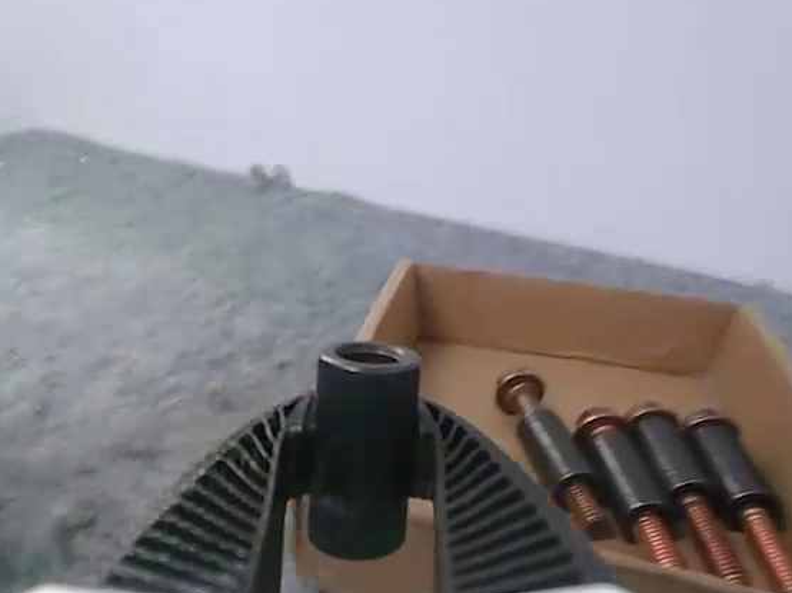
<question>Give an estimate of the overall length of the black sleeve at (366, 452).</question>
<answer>about 3.8 cm</answer>
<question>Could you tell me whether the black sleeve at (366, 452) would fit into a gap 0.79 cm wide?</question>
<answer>no</answer>
